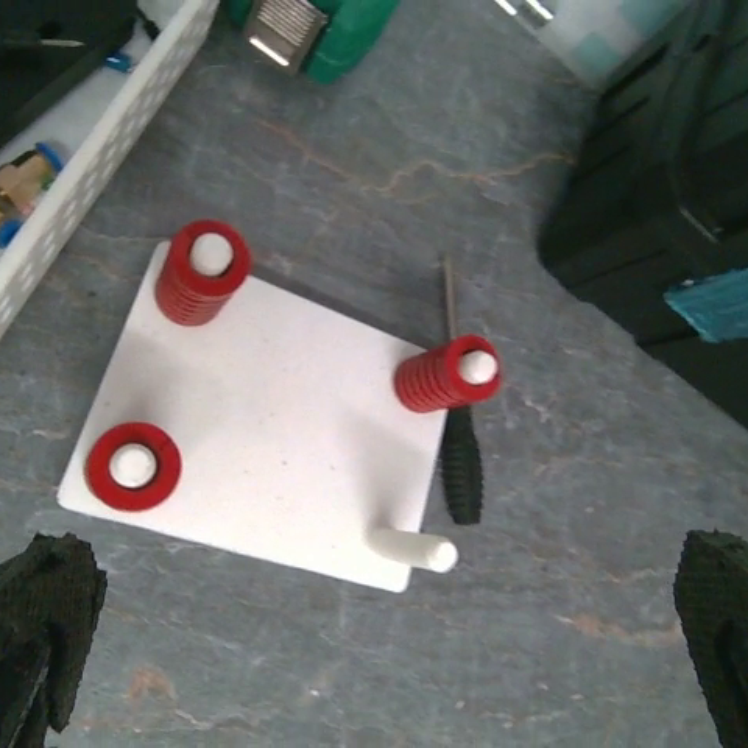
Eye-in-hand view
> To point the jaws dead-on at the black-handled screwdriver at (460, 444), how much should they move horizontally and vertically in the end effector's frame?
Right by 0.034 m, then down by 0.100 m
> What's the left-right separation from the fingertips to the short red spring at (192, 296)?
Left by 0.079 m
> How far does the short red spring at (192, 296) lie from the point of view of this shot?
0.234 m
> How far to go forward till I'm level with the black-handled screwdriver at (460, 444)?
0.207 m
